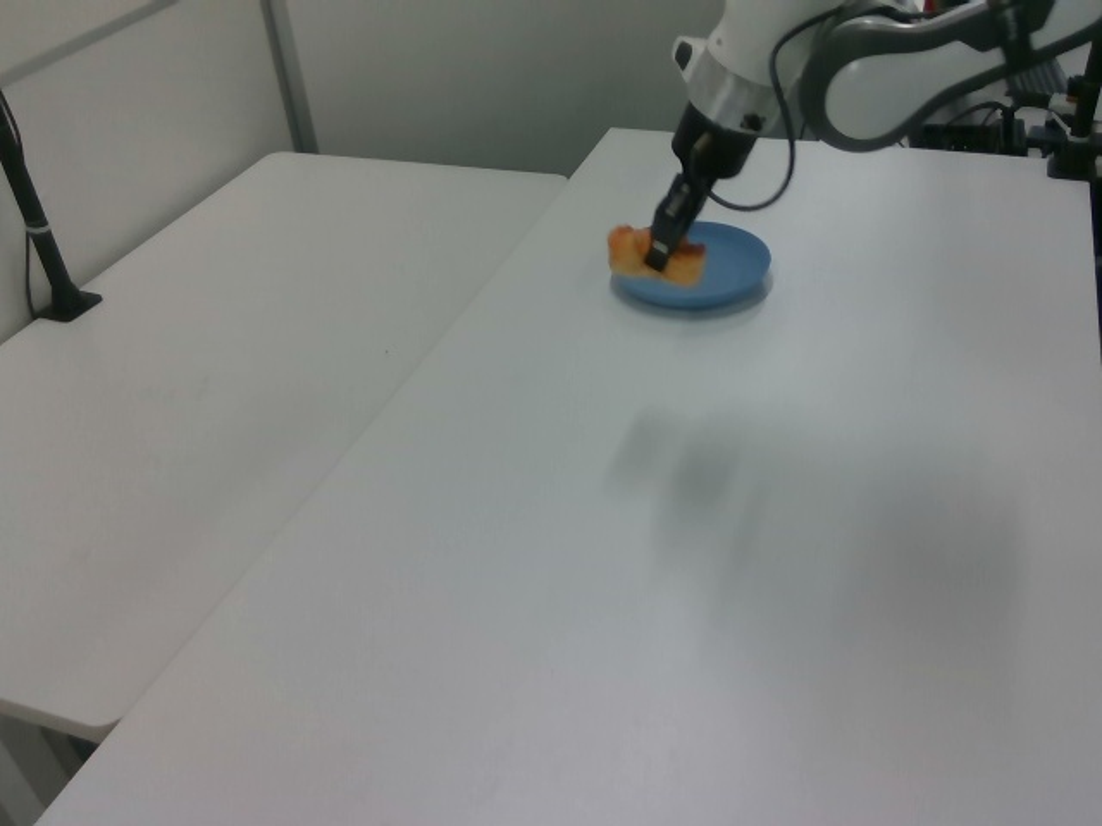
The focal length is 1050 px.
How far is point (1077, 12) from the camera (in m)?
0.774
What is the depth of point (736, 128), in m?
0.952
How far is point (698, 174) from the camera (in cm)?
99.6
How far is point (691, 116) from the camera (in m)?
0.978
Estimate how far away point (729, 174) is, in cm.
99.8
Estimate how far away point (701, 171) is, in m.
0.993
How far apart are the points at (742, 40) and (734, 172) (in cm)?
13.2
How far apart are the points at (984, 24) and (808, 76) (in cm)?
13.2
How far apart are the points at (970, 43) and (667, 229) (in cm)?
32.4
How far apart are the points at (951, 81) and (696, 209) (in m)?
0.284
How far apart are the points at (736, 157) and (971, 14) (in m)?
0.249
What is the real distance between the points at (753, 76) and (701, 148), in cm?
8.6
